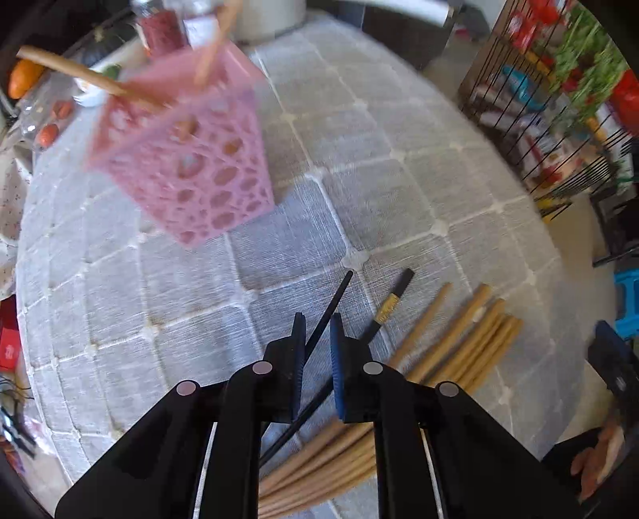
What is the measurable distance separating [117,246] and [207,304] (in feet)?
0.327

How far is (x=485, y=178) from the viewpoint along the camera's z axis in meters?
0.184

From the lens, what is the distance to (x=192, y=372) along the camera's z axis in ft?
0.415

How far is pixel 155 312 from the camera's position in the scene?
0.136 m

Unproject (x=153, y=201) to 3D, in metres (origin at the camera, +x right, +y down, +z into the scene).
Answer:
(-0.079, -0.029, 0.095)

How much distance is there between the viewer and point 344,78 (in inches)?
8.47

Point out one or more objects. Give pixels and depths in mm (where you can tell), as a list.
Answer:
- grey quilted tablecloth [380,184]: 174 mm
- pink perforated holder [188,176]: 96 mm
- gold band [389,306]
- thin black chopstick [334,302]: 146 mm

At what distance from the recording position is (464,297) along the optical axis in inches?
5.88

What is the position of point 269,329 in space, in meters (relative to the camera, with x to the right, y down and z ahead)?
(-0.029, 0.040, 0.139)

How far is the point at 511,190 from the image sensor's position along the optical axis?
0.599 feet

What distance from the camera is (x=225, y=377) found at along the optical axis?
128 mm

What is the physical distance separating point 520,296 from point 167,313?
26.4 centimetres

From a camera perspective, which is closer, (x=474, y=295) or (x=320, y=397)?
(x=320, y=397)

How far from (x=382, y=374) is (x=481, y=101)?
552 mm

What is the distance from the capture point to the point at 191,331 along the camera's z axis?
5.30 inches

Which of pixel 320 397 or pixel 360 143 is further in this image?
pixel 360 143

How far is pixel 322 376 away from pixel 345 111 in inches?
8.55

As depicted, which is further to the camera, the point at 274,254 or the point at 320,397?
the point at 274,254
